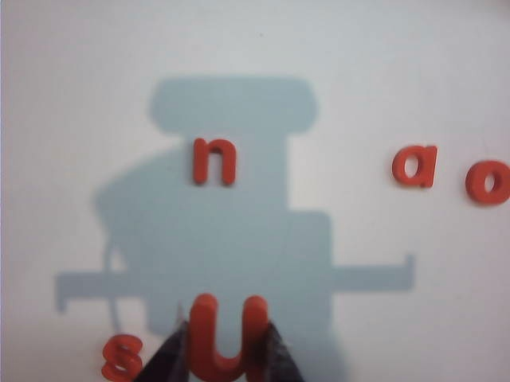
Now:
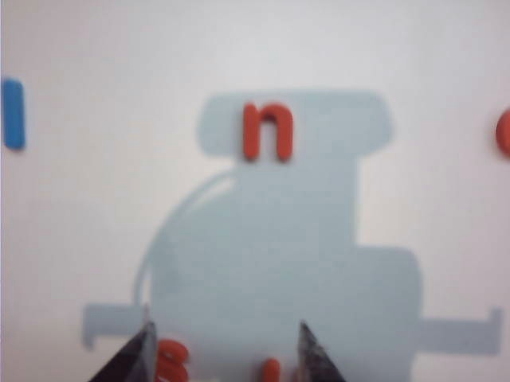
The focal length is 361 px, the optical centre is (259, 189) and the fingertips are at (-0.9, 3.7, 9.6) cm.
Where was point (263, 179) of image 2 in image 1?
[212, 199]
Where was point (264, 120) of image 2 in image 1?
[212, 152]
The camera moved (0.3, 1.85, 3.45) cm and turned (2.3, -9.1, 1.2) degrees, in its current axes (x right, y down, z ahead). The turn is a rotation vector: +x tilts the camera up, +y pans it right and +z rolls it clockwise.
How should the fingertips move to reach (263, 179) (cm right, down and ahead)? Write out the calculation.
Same point in image 1: (212, 199)
Lens distortion: small
Without the rotation = (212, 199) rotated by (-2.3, 9.1, -1.2) degrees = (270, 214)
Shift in y = 214 − 179 = 35 px
Pixels from centre = 214 − 189 = 25 px
Depth = (focal length × move down − pixels from centre × move ahead) ÷ shift = (361 × 1.85 − 25 × 3.45) ÷ 35 = (667.85 − 86.25) ÷ 35 = 581.6 ÷ 35 = 16.6 cm
Right of the camera = (x − centre x) × depth ÷ focal length = (263 − 259) × 16.6 ÷ 361 = 0.2 cm
Down from the camera = (y − centre y) × depth ÷ focal length = (179 − 189) × 16.6 ÷ 361 = -0.5 cm
From the fingertips = (right, down, depth) − fingertips = (0.2, -0.5, 16.6) − (-0.9, 3.7, 9.6) = (1.1, -4.2, 7.0) cm
Between the fingers? no
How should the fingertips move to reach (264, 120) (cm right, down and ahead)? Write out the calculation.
Same point in image 1: (212, 152)
Lens distortion: small
Without the rotation = (212, 152) rotated by (-2.3, 9.1, -1.2) degrees = (269, 167)
Shift in y = 167 − 120 = 47 px
Pixels from centre = 167 − 189 = -22 px
Depth = (focal length × move down − pixels from centre × move ahead) ÷ shift = (361 × 1.85 − (-22) × 3.45) ÷ 47 = (667.85 − (-75.9)) ÷ 47 = 743.75 ÷ 47 = 15.8 cm
Right of the camera = (x − centre x) × depth ÷ focal length = (264 − 259) × 15.8 ÷ 361 = 0.2 cm
Down from the camera = (y − centre y) × depth ÷ focal length = (120 − 189) × 15.8 ÷ 361 = -3.0 cm
From the fingertips = (right, down, depth) − fingertips = (0.2, -3.0, 15.8) − (-0.9, 3.7, 9.6) = (1.1, -6.7, 6.2) cm
Between the fingers? no
